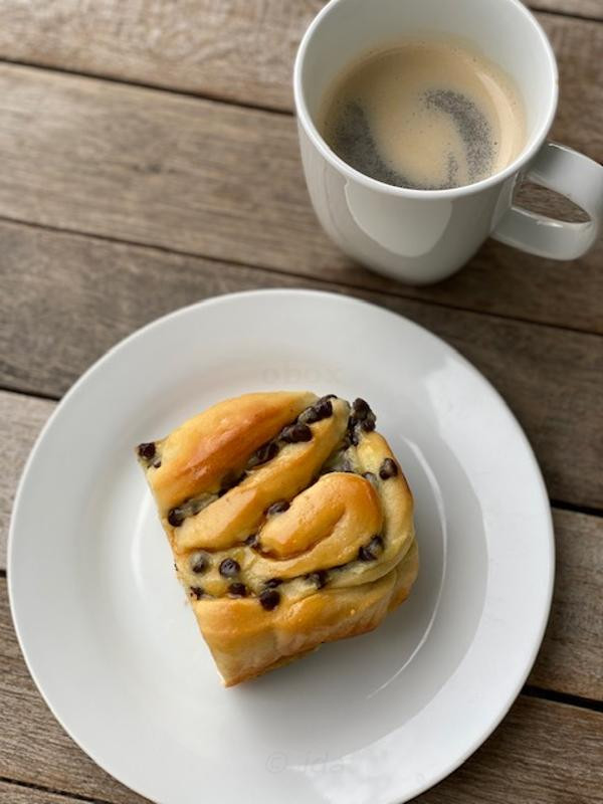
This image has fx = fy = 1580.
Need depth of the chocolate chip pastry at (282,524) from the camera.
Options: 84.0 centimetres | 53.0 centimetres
53.0 centimetres
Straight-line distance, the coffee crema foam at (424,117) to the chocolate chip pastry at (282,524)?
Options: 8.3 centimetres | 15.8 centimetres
15.8 centimetres
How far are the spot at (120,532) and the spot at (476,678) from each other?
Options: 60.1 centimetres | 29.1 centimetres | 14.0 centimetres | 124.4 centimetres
14.0 centimetres
